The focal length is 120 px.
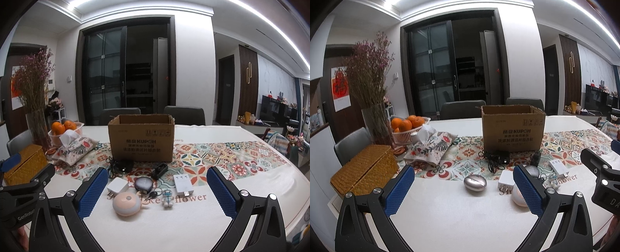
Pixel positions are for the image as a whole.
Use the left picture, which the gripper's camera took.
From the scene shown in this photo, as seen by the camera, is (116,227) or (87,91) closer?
(116,227)

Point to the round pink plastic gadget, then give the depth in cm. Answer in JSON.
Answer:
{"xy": [127, 205], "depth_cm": 23.0}

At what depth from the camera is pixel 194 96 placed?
1.57 meters

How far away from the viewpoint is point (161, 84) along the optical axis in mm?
1727

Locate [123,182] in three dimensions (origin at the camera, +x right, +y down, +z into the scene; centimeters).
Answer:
(-9.4, 14.0, 30.9)

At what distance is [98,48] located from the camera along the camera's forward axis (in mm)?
1373

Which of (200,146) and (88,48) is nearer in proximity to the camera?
(200,146)

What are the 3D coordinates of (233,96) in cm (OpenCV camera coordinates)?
(200.9, -98.2, 257.1)

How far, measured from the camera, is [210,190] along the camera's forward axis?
0.30 metres

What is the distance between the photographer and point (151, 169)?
40.6 centimetres

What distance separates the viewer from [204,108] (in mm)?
1634

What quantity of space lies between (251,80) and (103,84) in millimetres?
3221

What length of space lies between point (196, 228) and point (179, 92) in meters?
1.58

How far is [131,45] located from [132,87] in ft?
4.46

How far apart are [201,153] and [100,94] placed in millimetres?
1739

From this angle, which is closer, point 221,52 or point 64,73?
point 64,73

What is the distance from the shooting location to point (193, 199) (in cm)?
27.6

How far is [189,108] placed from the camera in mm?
1014
